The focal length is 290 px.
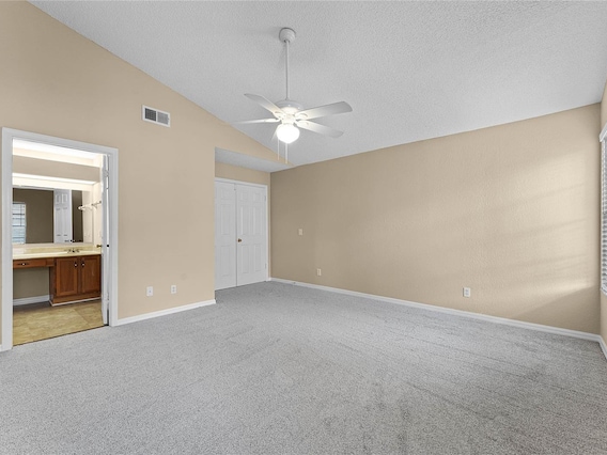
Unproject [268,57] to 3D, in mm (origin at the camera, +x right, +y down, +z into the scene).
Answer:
(-398, -1939, 3319)

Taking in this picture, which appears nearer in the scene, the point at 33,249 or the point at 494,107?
the point at 494,107

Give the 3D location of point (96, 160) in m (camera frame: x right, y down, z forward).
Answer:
(-3.95, -1.27, 5.50)

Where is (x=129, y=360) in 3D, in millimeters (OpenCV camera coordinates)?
(-1657, 1267, 2756)

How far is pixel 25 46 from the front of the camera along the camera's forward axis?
3089mm

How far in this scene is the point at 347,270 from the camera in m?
5.60

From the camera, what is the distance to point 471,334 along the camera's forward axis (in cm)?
351

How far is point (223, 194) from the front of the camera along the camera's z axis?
610 cm

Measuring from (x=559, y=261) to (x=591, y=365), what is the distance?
4.19 feet

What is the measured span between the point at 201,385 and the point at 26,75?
3.71m

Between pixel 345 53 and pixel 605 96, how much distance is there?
2744 millimetres

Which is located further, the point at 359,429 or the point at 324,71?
the point at 324,71

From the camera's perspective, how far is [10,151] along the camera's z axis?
3.01 m

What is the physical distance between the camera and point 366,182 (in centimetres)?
535

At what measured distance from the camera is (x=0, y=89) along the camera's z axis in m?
2.94

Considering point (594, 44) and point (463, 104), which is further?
point (463, 104)

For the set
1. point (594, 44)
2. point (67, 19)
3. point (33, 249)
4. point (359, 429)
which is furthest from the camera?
point (33, 249)

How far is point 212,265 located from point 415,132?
386cm

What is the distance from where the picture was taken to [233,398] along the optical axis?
2.14 metres

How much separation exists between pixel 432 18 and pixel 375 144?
2.47 metres

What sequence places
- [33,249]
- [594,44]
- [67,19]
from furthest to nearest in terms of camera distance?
[33,249] > [67,19] > [594,44]

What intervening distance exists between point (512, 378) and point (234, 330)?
280cm

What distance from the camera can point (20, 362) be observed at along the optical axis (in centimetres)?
270
